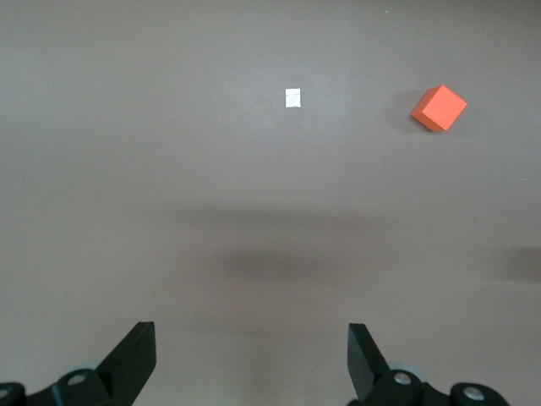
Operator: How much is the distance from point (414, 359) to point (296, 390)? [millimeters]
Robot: 237 mm or so.
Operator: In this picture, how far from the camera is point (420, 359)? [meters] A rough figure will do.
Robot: Looks like 0.62 m.
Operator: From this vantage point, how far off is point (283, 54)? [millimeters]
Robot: It's about 524 mm away.
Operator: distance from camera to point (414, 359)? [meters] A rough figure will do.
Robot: Looks like 0.62 m.
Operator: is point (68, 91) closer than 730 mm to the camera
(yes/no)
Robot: Yes
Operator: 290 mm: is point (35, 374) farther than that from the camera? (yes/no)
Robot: Yes
